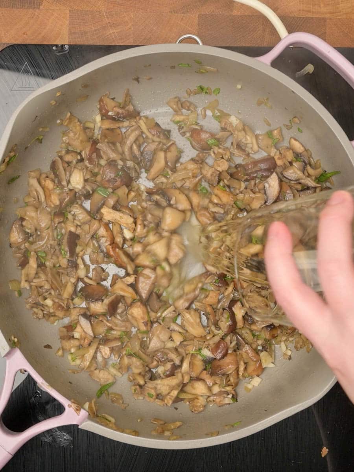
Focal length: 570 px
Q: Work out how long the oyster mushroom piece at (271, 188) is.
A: 2.7 cm
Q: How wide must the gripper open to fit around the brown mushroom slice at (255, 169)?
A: 1.5 cm
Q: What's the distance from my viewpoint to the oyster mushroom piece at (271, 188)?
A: 47.8 cm
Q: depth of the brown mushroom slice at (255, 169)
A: 47.7 cm
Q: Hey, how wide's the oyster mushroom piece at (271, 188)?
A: 1.3 cm
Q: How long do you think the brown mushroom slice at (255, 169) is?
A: 3.9 cm
